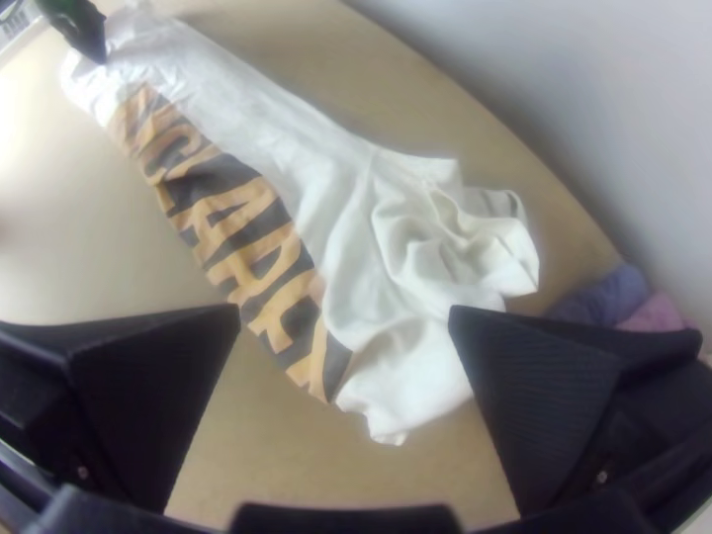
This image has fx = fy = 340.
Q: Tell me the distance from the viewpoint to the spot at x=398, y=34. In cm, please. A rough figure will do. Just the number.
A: 56
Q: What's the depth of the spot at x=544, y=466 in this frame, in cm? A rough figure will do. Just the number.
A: 6
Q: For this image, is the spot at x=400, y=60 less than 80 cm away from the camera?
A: Yes
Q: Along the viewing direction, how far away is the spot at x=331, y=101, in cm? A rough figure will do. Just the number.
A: 34
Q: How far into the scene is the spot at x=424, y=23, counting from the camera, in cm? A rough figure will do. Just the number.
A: 50
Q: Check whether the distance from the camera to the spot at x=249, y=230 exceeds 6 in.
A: Yes
